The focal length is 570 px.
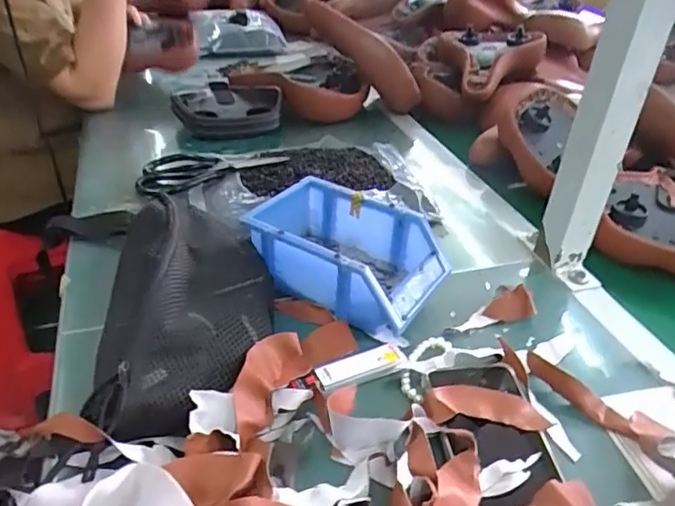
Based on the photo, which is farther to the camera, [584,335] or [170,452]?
[584,335]

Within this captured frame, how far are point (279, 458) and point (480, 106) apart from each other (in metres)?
0.82

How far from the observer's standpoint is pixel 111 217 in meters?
0.66

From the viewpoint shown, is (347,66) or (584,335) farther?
(347,66)

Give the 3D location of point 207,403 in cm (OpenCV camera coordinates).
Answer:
(-9.5, 11.0, 41.6)

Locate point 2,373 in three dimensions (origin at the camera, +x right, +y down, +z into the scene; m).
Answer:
(-0.749, 0.269, 1.276)

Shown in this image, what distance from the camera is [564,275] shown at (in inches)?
24.87

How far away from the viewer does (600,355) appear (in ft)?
1.85

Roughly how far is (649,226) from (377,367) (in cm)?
41.9

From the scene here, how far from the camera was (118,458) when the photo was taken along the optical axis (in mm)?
395

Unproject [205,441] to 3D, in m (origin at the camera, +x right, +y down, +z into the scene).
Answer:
(-0.091, 0.129, 0.391)

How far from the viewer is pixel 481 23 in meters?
1.45

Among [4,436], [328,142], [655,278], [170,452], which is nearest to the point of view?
[170,452]

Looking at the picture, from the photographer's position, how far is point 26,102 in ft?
2.95

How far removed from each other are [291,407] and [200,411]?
68mm

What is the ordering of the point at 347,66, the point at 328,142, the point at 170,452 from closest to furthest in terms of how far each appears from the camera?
the point at 170,452 < the point at 328,142 < the point at 347,66

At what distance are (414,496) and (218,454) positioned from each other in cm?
13.4

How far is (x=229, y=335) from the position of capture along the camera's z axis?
1.516ft

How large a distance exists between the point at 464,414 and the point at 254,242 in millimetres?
253

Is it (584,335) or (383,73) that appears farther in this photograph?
(383,73)

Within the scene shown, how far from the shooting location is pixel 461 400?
44.2 centimetres

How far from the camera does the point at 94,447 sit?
389mm

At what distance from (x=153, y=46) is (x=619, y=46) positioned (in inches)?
37.11
